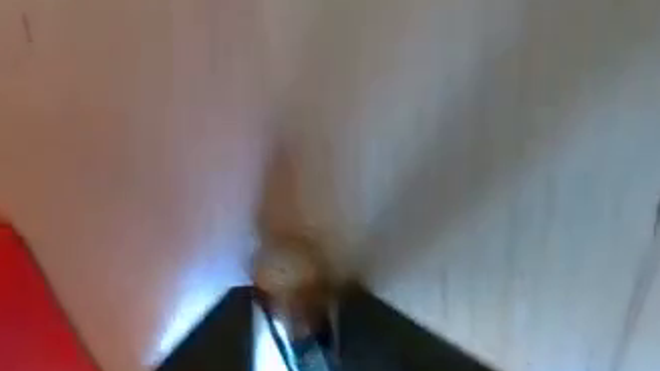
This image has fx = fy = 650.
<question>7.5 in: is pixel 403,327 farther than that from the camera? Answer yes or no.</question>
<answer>No.</answer>
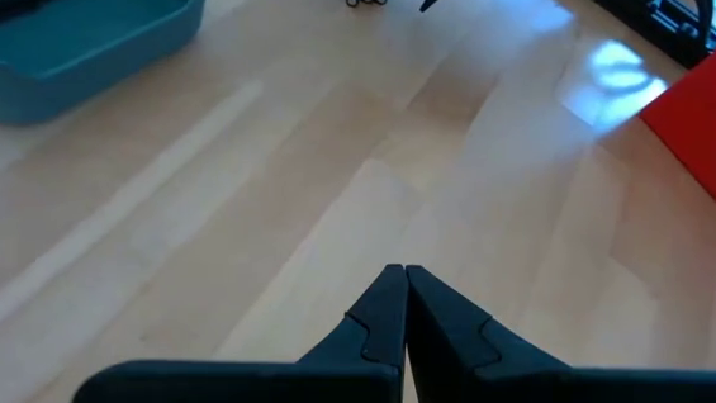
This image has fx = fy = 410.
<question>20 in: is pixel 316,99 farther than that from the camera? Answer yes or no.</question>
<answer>No.</answer>
